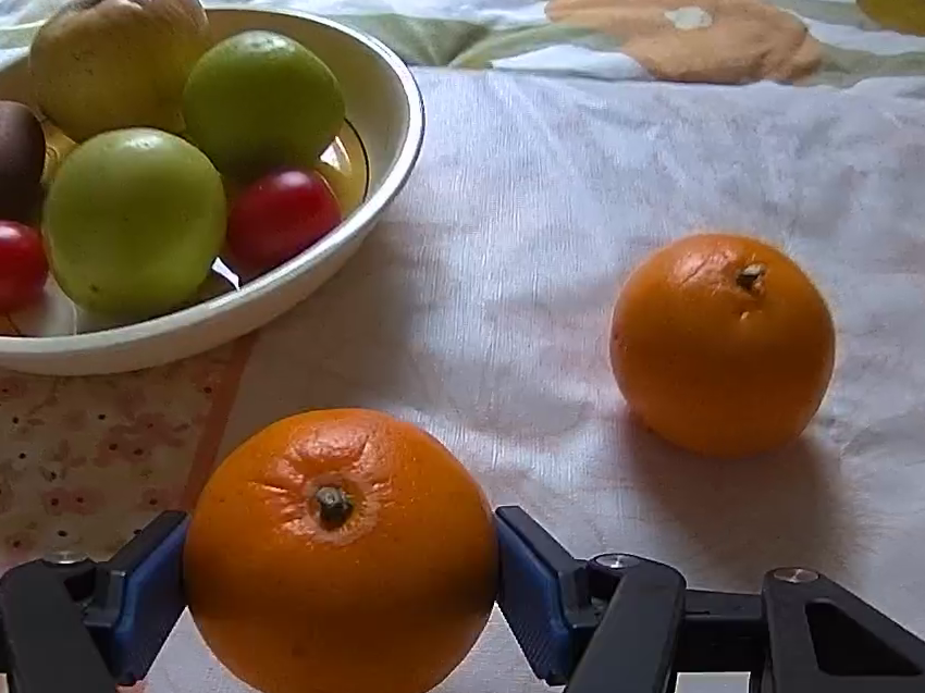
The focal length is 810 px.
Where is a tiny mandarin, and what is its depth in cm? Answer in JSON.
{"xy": [337, 546], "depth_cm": 12.3}
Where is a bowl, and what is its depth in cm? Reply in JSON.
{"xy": [386, 114], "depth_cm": 27.0}
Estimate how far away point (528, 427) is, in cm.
21.0
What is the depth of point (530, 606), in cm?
11.6
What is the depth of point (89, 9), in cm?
26.5
